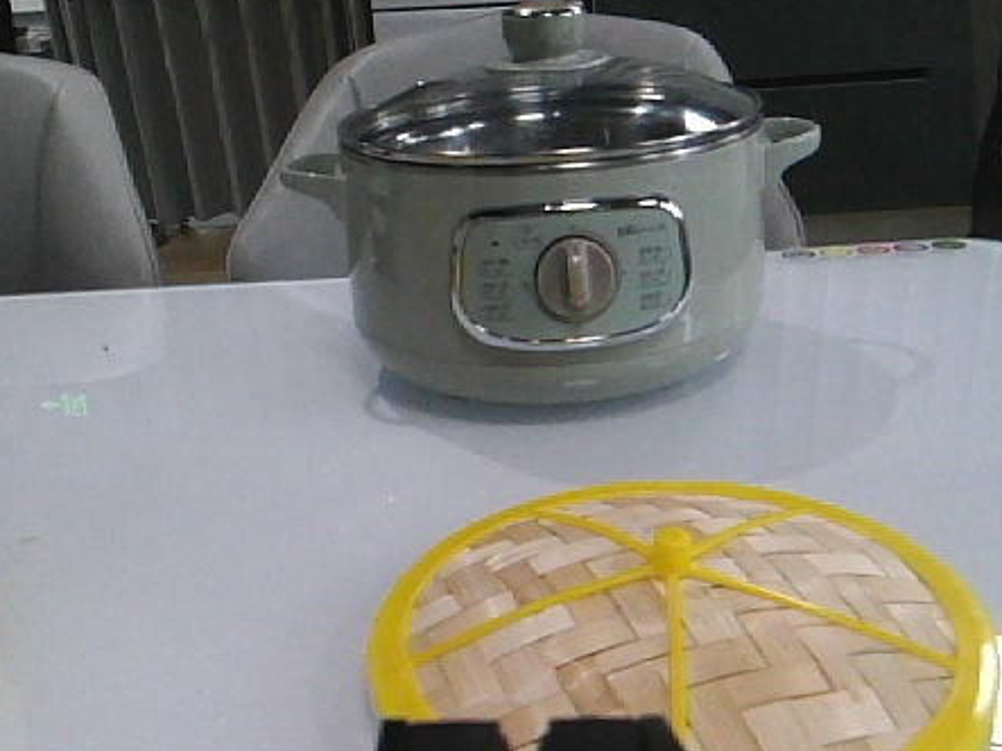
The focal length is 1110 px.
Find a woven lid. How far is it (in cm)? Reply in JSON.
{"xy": [819, 661], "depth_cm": 36.2}
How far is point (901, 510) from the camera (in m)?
0.508
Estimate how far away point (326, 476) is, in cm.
57.1
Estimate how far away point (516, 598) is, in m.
0.401
